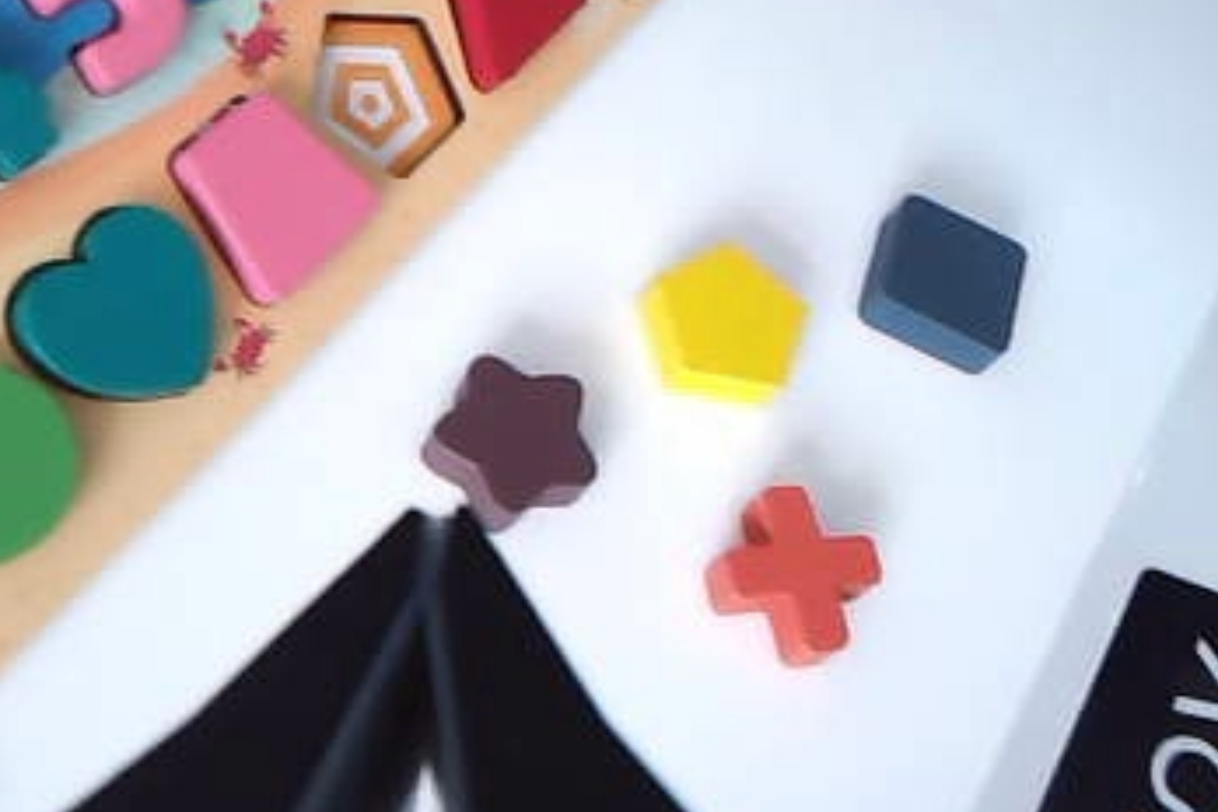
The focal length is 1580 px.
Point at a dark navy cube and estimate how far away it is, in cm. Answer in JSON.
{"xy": [939, 292], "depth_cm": 36.4}
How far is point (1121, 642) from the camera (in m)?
0.389
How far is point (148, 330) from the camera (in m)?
0.300
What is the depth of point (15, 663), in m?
0.271
